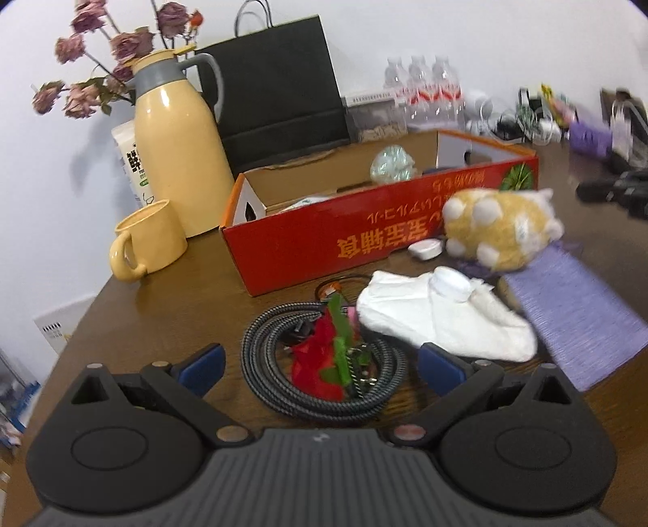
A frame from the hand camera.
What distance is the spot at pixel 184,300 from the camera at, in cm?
29.8cm
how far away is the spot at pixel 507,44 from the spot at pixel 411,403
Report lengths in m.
0.945m
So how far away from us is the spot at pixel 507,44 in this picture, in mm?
548mm
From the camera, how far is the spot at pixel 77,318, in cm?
77.7cm
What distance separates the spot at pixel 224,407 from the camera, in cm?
17.5cm
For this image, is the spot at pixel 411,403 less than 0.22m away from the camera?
yes
